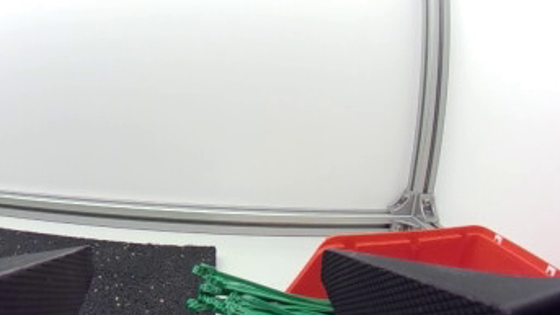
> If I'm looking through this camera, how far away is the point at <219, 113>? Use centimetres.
Around 61.0 cm.
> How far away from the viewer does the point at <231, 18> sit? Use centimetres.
Around 58.1 cm.
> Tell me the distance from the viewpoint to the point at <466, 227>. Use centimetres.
Around 35.6 cm.
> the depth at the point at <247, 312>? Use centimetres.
Around 26.6 cm.
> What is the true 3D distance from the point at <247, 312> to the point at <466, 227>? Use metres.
Around 0.244 m.
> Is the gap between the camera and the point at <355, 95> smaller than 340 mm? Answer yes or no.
No.
